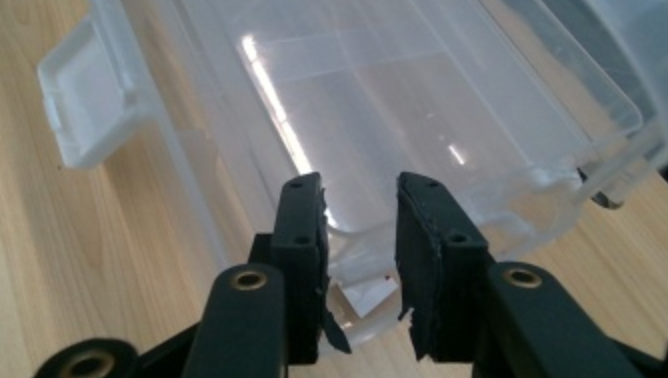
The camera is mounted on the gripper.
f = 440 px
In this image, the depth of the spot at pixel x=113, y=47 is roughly 18.3 centimetres.
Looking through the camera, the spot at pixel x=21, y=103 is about 26.3 centimetres away.
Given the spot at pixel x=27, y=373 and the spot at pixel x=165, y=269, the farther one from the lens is the spot at pixel x=165, y=269.
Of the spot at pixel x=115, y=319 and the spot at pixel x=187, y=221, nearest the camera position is the spot at pixel x=115, y=319.
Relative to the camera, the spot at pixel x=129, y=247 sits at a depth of 24.1 centimetres.
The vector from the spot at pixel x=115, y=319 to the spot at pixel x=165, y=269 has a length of 3.5 centimetres.
